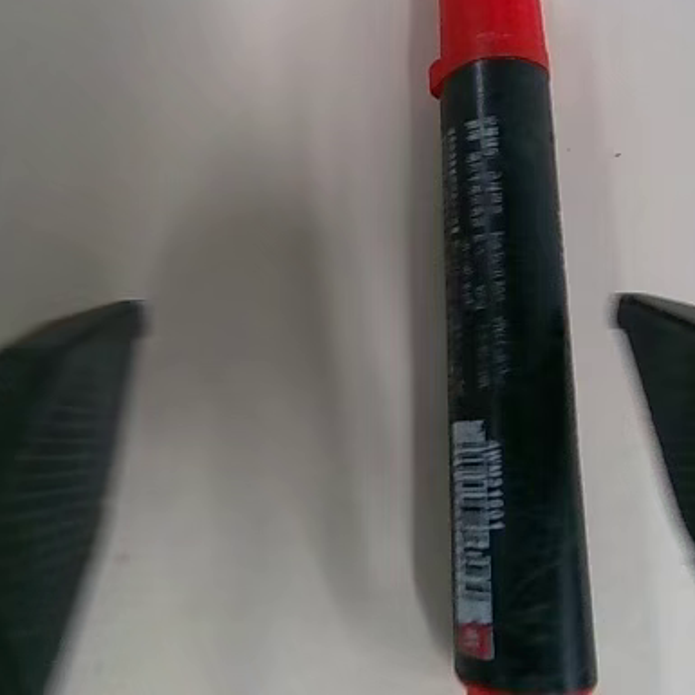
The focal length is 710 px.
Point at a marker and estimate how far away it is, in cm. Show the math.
Position in the image: (506, 316)
Edge pixels: (446, 308), (565, 299)
Size in the image = sqrt((565 - 446)^2 + (308 - 299)^2) = 119 px
True size: about 1.7 cm
Depth = focal length * true size / size in the image = 710 * 1.7 / 119 = 10.1 cm
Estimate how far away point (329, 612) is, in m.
0.102
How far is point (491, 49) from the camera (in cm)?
11.1
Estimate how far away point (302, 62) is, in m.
0.124
